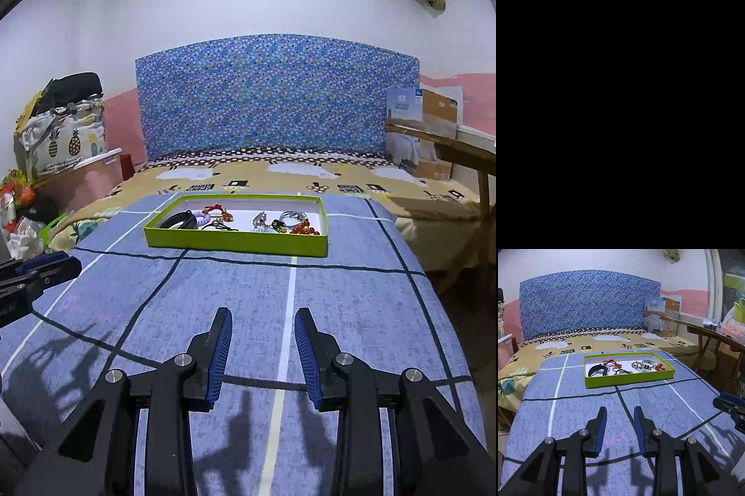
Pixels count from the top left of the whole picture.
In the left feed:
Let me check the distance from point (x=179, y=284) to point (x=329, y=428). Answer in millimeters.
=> About 219mm
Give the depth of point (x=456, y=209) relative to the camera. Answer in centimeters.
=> About 58.1cm
